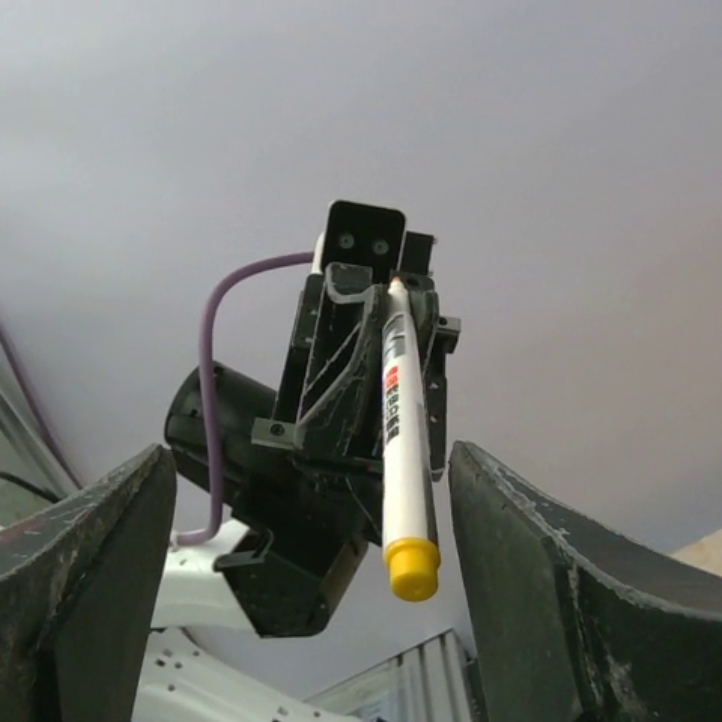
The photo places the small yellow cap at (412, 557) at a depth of 12.0 centimeters.
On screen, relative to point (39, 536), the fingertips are higher.
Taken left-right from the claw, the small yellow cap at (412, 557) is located 1.9 centimeters to the right.
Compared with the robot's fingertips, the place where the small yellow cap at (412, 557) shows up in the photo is lower.
